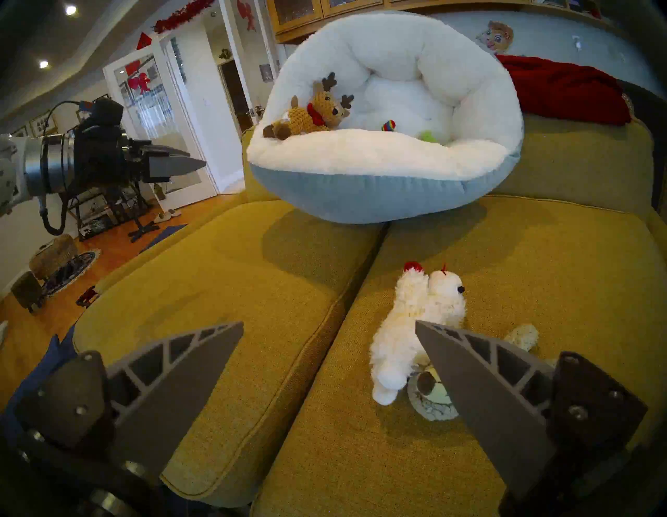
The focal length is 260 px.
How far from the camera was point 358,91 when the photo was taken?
55.6cm

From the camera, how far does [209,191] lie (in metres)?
3.376

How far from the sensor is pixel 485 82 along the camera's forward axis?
37.5 centimetres

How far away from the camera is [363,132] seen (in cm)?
39.4

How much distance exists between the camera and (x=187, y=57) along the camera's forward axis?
265.7 centimetres

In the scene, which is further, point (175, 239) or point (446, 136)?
point (175, 239)

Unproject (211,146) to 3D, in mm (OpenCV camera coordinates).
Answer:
(-1582, -1465, 3234)

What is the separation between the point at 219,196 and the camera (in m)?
3.365

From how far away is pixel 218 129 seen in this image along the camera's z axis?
330.7 cm

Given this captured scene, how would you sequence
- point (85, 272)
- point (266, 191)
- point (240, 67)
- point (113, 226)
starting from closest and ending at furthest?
point (266, 191), point (240, 67), point (85, 272), point (113, 226)

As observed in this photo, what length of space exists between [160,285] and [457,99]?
704mm

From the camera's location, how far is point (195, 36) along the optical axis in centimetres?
263.9

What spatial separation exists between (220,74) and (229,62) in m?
0.462

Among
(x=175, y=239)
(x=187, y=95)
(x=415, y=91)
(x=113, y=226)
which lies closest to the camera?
(x=415, y=91)

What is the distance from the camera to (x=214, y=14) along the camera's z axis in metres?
2.289

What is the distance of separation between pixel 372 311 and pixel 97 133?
1.387ft

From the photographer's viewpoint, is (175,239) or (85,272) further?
(85,272)

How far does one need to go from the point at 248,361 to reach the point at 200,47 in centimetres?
404.2

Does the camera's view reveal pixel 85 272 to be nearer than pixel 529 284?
No

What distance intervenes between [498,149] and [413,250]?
0.215 meters

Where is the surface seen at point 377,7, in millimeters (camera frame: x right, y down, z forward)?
(298, -1545, 1309)

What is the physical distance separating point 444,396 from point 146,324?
455mm

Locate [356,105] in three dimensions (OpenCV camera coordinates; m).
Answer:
(0.064, -0.360, 0.580)
